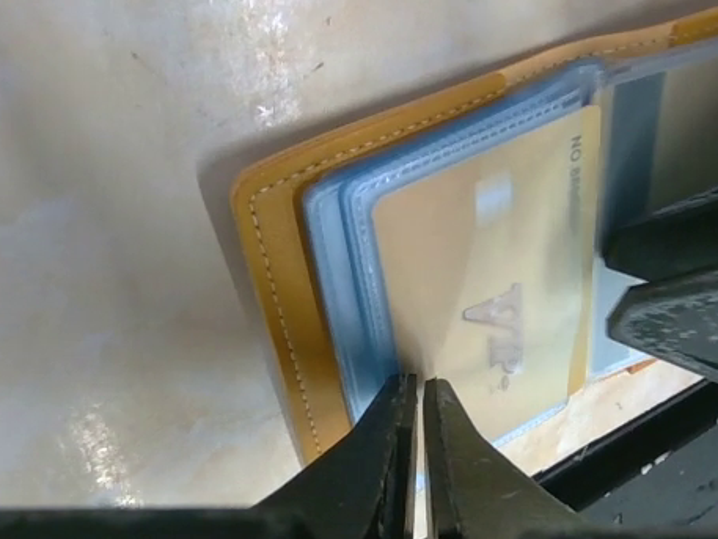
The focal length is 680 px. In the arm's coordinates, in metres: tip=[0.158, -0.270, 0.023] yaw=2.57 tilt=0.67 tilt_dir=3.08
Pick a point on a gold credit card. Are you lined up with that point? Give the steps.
Gold credit card: pixel (484, 230)
Going straight down, the gripper lands at: (386, 369)
Offset right in the image ≈ 0.016 m
Offset up in the image ≈ 0.036 m
Image right, in the arm's axes = (cos(yaw), sin(yaw)) = (cos(2.57), sin(2.57)) = (-0.841, 0.541)
Image up, in the arm's axes = (-sin(yaw), cos(yaw)) = (-0.541, -0.841)
Move = offset right · image right + offset up · image up = 0.016 · (-0.841, 0.541) + 0.036 · (-0.541, -0.841) = (-0.033, -0.022) m
New position = tip + move = (0.158, -0.270) + (-0.033, -0.022) = (0.125, -0.292) m
Length of the move = √((-0.033)² + (-0.022)²) = 0.040 m
Lined up (within 0.02 m)? 0.040 ≥ 0.02, so no
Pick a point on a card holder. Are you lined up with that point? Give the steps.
Card holder: pixel (272, 186)
Going straight down, the gripper lands at: (386, 369)
Offset right in the image ≈ -0.025 m
Offset up in the image ≈ 0.053 m
Image right, in the arm's axes = (cos(yaw), sin(yaw)) = (cos(2.57), sin(2.57)) = (-0.841, 0.541)
Image up, in the arm's axes = (-sin(yaw), cos(yaw)) = (-0.541, -0.841)
Move = offset right · image right + offset up · image up = -0.025 · (-0.841, 0.541) + 0.053 · (-0.541, -0.841) = (-0.008, -0.058) m
New position = tip + move = (0.158, -0.270) + (-0.008, -0.058) = (0.150, -0.328) m
Length of the move = √((-0.008)² + (-0.058)²) = 0.059 m
Lined up (within 0.02 m)? 0.059 ≥ 0.02, so no
